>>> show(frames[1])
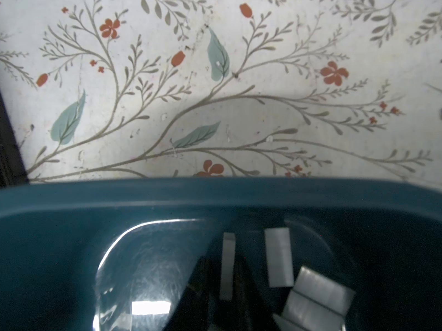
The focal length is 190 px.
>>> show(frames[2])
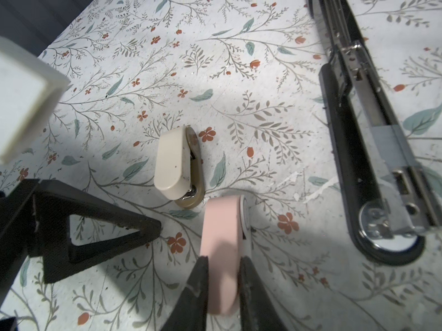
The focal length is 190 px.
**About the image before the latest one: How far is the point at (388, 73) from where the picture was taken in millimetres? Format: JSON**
{"value_mm": 106}

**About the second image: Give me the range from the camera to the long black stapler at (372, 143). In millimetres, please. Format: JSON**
{"value_mm": 108}

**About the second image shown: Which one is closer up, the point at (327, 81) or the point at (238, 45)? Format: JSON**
{"value": "point at (327, 81)"}

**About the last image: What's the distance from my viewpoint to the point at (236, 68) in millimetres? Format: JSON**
{"value_mm": 209}

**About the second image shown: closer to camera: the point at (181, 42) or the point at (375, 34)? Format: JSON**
{"value": "point at (375, 34)"}

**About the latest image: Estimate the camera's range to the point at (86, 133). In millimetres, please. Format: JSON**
{"value_mm": 244}

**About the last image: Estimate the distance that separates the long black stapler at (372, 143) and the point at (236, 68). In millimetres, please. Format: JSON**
{"value_mm": 154}

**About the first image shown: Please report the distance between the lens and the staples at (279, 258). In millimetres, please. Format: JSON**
{"value_mm": 92}

